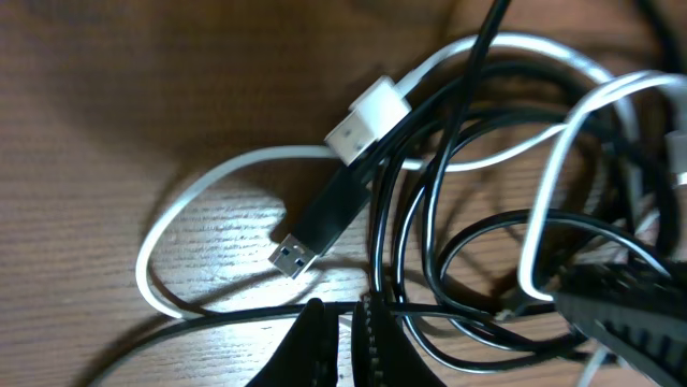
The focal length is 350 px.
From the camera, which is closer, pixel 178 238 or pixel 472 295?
pixel 178 238

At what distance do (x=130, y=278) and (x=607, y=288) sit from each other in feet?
0.514

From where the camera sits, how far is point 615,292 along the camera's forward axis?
10.9 centimetres

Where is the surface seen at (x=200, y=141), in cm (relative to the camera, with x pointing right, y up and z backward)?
(-4.4, 1.6, -10.4)

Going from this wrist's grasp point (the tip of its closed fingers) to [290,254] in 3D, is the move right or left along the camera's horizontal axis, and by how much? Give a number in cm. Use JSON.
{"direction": "left", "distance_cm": 1.8}

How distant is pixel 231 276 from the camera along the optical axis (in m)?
0.123

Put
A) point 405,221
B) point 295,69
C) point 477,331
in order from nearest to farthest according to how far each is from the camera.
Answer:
1. point 295,69
2. point 405,221
3. point 477,331

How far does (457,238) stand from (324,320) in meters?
0.071

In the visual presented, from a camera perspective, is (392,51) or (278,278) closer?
(392,51)

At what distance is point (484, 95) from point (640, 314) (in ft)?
0.263

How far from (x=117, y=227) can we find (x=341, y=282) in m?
0.078

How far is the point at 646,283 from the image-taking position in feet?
0.350

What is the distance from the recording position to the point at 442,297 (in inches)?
5.24

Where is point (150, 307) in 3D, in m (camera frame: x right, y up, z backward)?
(-0.069, -0.040, -0.121)

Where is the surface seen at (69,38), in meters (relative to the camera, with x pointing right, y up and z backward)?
(-0.071, 0.040, -0.088)

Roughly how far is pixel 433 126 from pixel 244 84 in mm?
60

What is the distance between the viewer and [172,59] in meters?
0.095

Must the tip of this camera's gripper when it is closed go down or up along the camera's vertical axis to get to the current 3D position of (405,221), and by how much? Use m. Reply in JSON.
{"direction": "up", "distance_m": 0.024}

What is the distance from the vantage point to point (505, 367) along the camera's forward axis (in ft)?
0.509

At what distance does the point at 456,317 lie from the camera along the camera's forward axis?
0.138 m

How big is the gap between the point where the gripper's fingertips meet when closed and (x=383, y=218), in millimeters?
38

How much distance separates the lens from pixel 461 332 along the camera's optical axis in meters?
0.154

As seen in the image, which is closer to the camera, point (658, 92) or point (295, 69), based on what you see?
point (295, 69)

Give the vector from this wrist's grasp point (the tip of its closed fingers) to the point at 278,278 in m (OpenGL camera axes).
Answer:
(-0.024, 0.003, -0.032)

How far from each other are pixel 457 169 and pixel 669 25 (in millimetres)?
89

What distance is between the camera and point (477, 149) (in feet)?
0.406

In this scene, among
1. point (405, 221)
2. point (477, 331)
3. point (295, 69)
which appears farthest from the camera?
point (477, 331)
